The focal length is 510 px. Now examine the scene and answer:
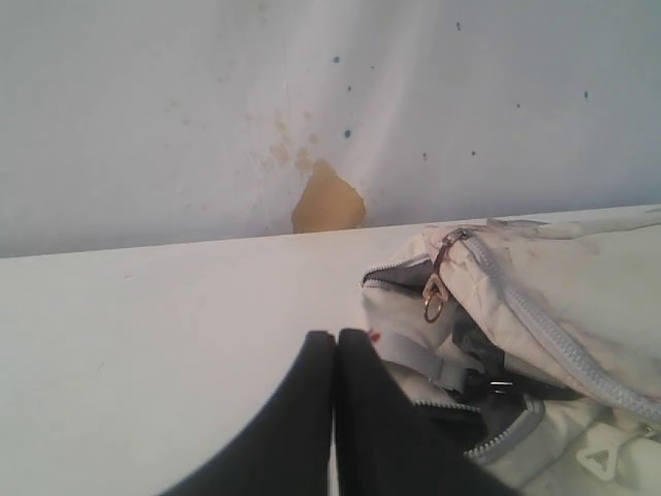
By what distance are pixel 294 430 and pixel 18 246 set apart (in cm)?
85.2

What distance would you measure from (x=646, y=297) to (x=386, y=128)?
0.464 metres

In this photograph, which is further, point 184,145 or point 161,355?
point 184,145

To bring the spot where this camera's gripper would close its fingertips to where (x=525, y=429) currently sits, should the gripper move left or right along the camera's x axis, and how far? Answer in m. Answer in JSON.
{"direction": "right", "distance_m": 0.115}

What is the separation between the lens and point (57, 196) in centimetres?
75.9

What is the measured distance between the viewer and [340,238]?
748 mm

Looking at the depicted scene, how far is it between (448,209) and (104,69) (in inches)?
21.28

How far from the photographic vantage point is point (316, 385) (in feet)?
0.291

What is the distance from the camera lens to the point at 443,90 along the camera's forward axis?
734 millimetres

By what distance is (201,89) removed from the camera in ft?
2.329

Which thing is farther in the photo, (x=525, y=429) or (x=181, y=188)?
(x=181, y=188)

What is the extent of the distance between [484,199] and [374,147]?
202 millimetres

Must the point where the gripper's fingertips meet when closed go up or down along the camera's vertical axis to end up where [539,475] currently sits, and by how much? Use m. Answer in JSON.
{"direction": "down", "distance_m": 0.111}

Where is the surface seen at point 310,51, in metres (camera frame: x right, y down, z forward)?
(-0.025, -0.239, 0.700)

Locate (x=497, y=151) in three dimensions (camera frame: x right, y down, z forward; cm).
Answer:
(25.7, -11.2, 77.8)

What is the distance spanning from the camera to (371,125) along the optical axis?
74.9 centimetres

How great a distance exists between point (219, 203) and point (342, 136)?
0.701 feet

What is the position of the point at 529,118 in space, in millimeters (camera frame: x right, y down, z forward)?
(297, -158, 759)

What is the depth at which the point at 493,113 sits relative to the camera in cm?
75.2

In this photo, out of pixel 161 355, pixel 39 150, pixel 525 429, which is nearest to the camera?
pixel 525 429

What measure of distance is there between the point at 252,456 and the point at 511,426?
278 mm

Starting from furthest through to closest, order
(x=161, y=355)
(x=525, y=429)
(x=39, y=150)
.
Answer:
(x=39, y=150) → (x=161, y=355) → (x=525, y=429)

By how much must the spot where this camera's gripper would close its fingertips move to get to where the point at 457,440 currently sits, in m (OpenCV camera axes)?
(0.081, 0.107, 0.211)

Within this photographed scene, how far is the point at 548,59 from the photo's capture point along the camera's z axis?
72.5 cm

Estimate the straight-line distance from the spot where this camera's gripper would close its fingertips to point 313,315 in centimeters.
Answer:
43.8

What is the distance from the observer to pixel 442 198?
0.806 m

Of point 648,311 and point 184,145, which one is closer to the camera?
point 648,311
